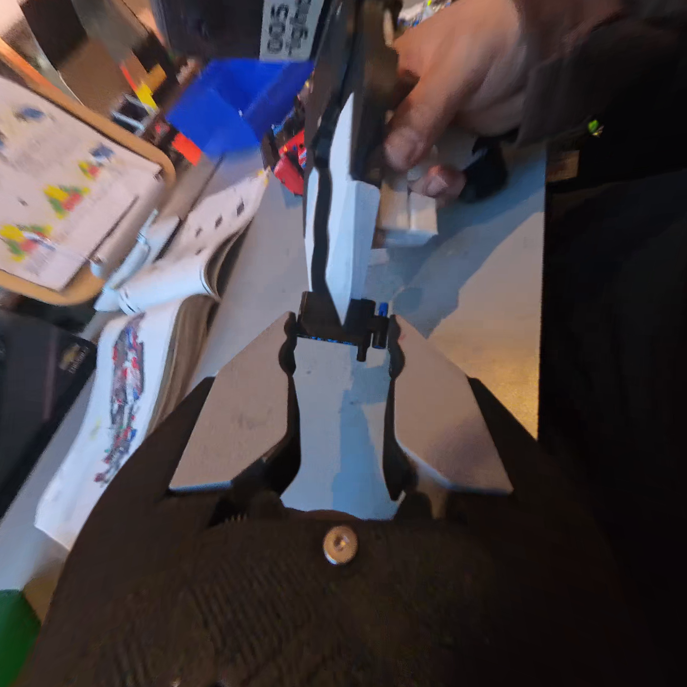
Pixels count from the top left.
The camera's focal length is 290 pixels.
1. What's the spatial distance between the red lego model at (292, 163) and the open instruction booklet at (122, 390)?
12.6 in
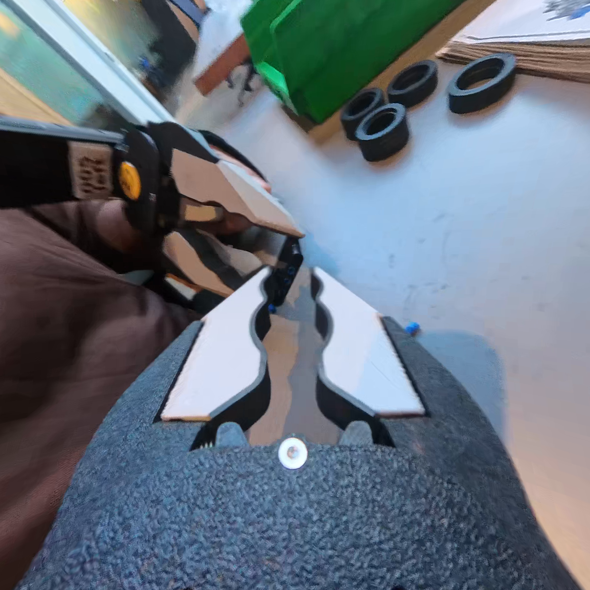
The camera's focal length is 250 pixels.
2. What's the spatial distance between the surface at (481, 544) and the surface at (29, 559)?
9.4 in
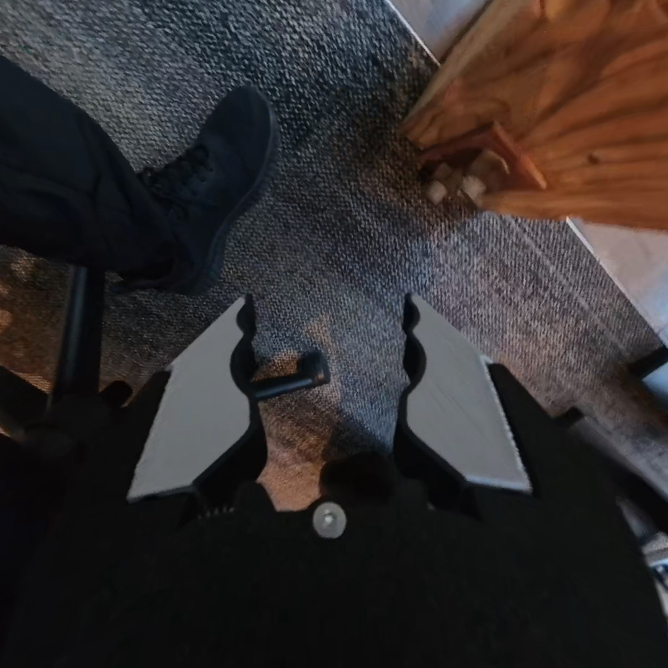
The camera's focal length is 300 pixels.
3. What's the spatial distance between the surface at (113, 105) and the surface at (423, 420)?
22.5 in
